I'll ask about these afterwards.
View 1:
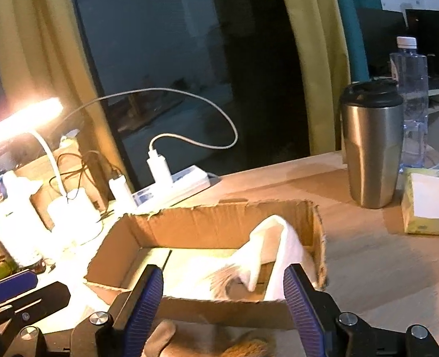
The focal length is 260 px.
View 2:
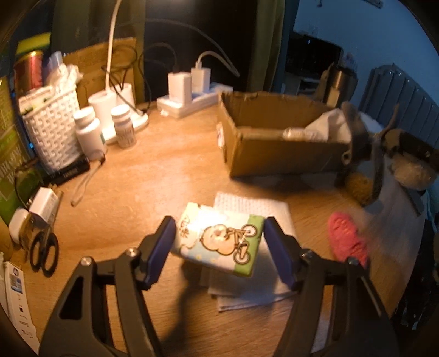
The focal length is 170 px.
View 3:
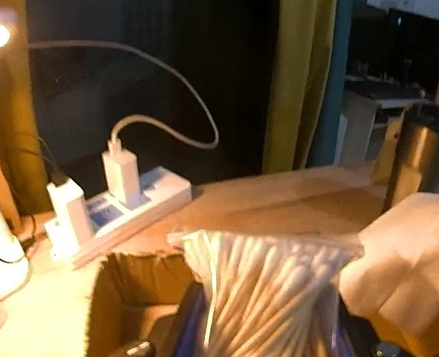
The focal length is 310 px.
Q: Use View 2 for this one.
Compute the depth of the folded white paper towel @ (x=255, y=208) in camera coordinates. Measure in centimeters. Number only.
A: 17.0
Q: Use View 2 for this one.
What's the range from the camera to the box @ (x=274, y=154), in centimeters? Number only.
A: 17.6
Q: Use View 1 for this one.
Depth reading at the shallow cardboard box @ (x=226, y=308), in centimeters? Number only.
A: 19.0
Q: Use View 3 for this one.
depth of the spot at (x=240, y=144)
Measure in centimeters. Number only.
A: 100.0
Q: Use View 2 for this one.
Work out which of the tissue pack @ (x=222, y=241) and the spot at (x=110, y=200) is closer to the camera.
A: tissue pack @ (x=222, y=241)
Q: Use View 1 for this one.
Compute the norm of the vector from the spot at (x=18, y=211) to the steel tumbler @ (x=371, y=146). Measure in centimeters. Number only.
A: 58.3
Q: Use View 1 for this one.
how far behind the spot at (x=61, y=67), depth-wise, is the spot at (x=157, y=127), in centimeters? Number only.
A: 28.9
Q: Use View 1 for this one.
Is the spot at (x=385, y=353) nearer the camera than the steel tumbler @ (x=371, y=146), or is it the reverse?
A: spot at (x=385, y=353)
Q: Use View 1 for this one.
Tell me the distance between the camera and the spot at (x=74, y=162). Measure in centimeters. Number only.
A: 46.1
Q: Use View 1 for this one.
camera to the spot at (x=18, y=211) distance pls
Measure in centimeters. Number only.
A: 36.9
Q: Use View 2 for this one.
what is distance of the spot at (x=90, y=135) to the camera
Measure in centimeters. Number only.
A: 18.1
